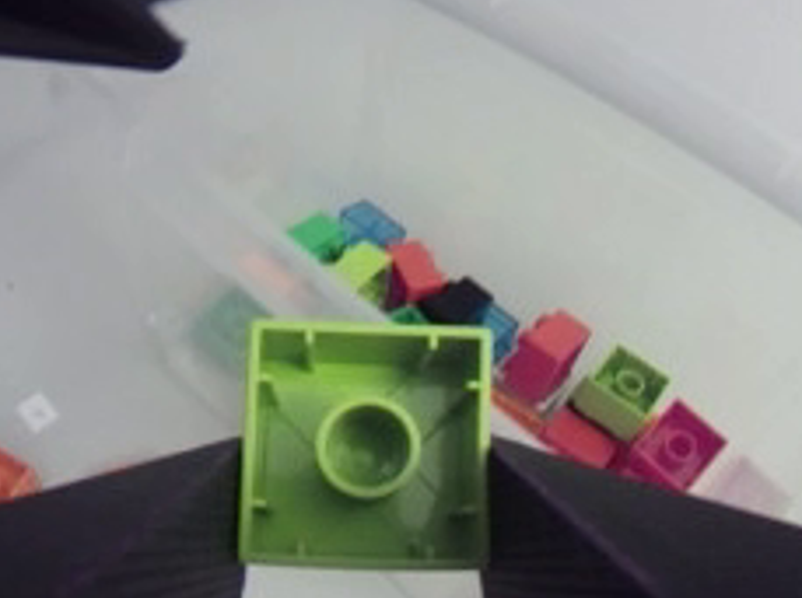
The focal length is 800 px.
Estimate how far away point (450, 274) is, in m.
0.415
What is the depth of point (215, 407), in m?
0.358
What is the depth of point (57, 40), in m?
0.196
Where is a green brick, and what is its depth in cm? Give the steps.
Pixel: (362, 396)
Endpoints: (361, 568), (369, 323)
Size in the image = √((369 - 361)² + (568 - 323)²) = 245 px
Physical size ≈ 3.2 cm
Distance from the camera = focal length · physical size / size in the image = 800 · 3.2 / 245 = 10.4 cm
